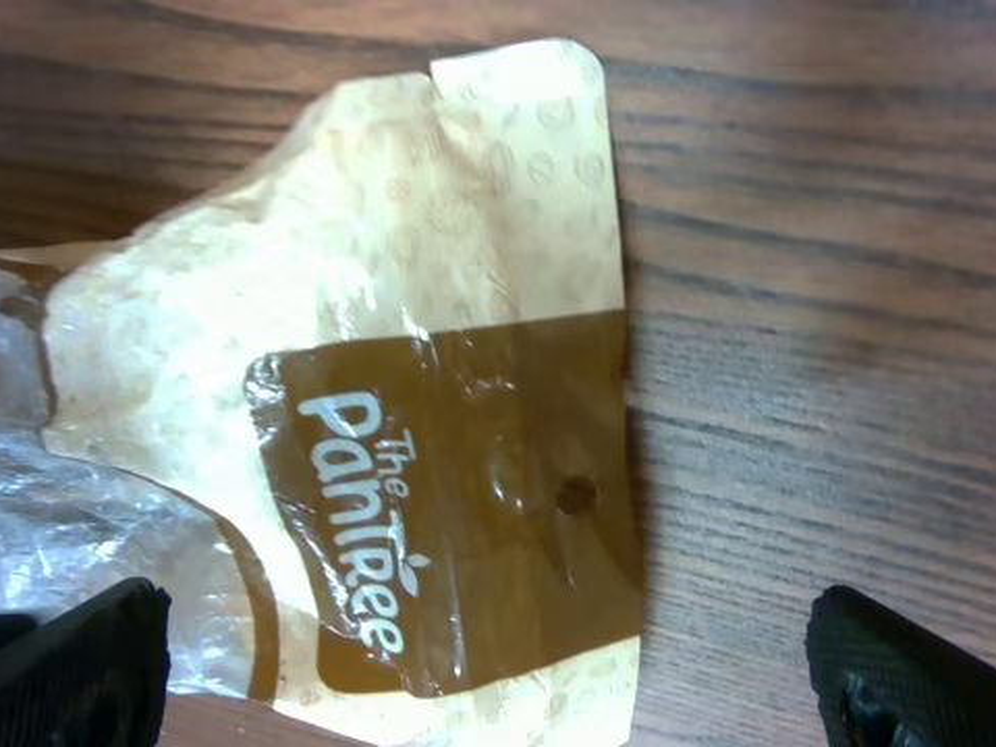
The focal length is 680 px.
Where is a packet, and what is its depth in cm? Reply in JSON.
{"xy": [366, 308], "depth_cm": 10.8}
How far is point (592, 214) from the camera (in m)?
0.115
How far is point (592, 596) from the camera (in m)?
0.132
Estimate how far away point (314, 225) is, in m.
0.107
